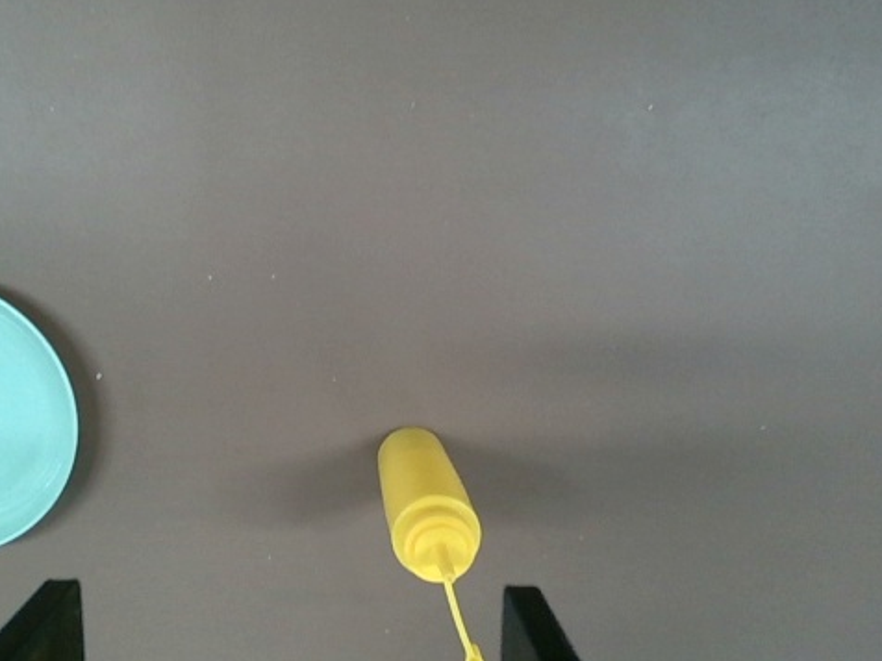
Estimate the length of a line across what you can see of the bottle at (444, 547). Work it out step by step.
True size ≈ 4.5 cm
Opposite edges: (397, 557), (481, 541)
Size in the image = √((481 - 397)² + (557 - 541)²) = 86 px
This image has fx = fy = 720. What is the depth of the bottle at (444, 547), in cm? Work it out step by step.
Distance = focal length × true size / size in the image = 720 × 4.5 / 86 = 37.7 cm
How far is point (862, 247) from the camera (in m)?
0.498
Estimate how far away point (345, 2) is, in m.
0.462
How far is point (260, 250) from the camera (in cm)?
49.0
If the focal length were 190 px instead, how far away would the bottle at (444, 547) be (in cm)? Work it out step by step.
Distance = focal length × true size / size in the image = 190 × 4.5 / 86 = 9.9 cm
